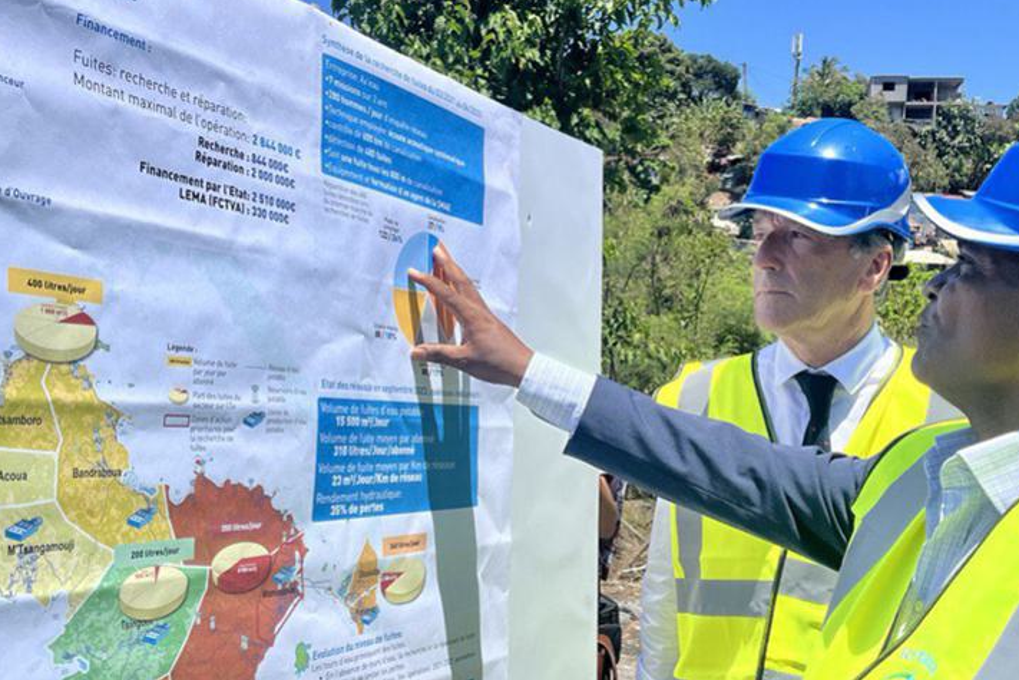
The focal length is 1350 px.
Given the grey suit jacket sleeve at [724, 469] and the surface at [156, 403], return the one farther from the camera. When the grey suit jacket sleeve at [724, 469] and the surface at [156, 403] are compared by camera distance, the farther is the grey suit jacket sleeve at [724, 469].
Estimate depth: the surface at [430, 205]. Relative to the camera, the surface at [430, 205] sits at a depth of 1.42 m.
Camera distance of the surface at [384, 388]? The surface at [384, 388] appears at a camera distance of 1.35 m.
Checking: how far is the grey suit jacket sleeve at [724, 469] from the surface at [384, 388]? Between the grey suit jacket sleeve at [724, 469] and the surface at [384, 388], the distance is 0.37 m.
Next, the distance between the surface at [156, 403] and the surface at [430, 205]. The actual distance between the surface at [156, 403] and the surface at [430, 205] is close to 0.42 m.
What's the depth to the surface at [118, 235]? The distance between the lens and the surface at [118, 235] is 1.08 m.
